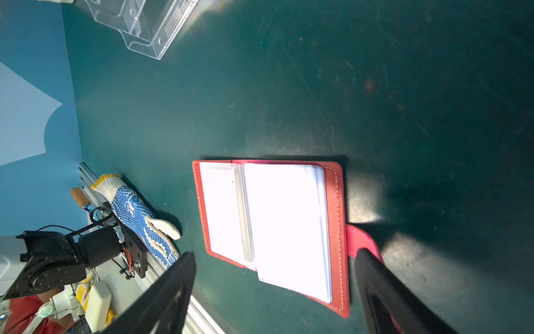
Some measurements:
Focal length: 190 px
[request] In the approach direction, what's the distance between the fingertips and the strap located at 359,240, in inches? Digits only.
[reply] 1.0
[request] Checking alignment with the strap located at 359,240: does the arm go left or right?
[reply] right
